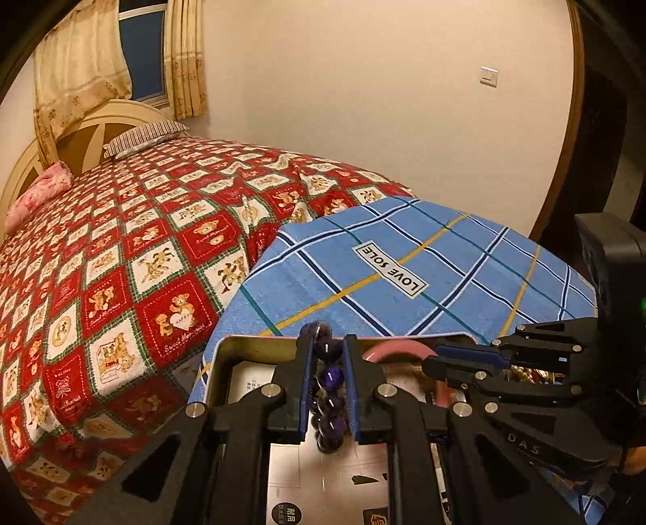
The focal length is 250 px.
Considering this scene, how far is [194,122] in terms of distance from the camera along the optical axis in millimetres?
1611

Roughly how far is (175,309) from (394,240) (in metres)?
0.300

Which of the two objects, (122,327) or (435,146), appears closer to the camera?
(122,327)

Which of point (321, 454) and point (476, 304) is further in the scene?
point (476, 304)

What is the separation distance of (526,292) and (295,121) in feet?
6.138

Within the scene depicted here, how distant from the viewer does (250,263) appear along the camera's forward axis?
12.42 inches

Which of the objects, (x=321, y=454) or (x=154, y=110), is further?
(x=154, y=110)

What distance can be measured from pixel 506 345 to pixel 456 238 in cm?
25.6

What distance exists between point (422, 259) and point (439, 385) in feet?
0.595

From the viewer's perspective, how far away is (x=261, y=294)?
0.824 feet

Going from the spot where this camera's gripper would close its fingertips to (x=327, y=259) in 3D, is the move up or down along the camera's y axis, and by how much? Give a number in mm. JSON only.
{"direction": "up", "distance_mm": 57}

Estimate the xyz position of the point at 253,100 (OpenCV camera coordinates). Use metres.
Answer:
(-0.634, -1.572, 1.713)

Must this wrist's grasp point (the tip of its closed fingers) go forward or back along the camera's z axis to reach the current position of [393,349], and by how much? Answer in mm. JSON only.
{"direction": "forward", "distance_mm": 34}

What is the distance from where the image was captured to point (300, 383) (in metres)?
0.082

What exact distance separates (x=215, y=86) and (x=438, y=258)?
233.8 centimetres

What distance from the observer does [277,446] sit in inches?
5.58

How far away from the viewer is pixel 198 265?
298mm

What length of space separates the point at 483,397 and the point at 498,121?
131.4 cm

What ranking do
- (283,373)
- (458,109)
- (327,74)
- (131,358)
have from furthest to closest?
(327,74)
(458,109)
(131,358)
(283,373)

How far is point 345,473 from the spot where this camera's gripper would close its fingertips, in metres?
0.100

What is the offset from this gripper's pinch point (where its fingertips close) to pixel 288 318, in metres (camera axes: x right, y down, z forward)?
(-0.035, 0.004, 0.102)

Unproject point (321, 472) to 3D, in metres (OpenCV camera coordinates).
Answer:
(-0.003, 0.132, 0.131)

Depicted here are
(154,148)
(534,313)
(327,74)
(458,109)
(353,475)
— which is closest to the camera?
(353,475)

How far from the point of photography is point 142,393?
20.8 centimetres

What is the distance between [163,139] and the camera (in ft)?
3.946

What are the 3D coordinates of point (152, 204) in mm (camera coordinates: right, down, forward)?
(-399, -169, 452)

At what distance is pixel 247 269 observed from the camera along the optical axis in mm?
310
